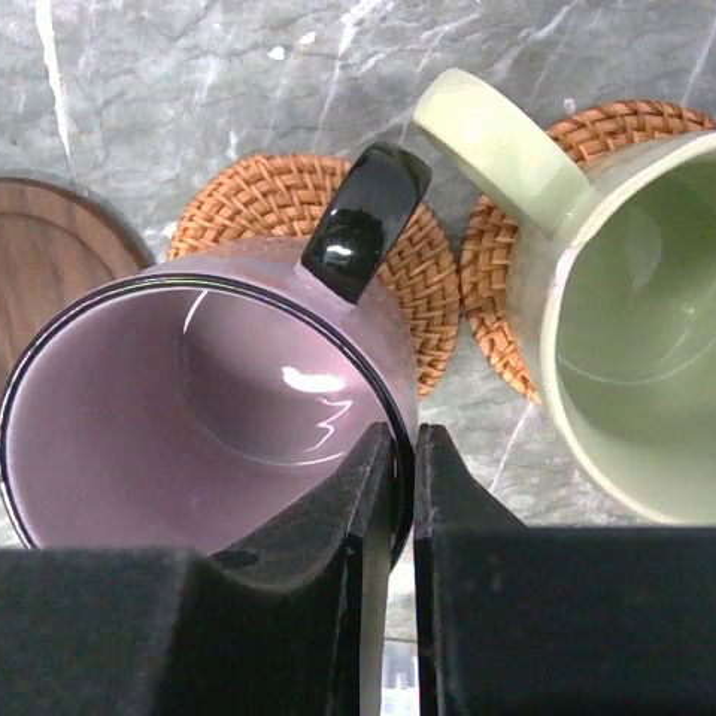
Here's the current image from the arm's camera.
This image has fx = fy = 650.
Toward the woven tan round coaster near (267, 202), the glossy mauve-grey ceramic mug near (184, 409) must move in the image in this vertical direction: up.
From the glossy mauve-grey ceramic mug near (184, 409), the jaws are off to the right as seen in the photo.
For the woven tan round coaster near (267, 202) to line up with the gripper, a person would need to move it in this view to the right.
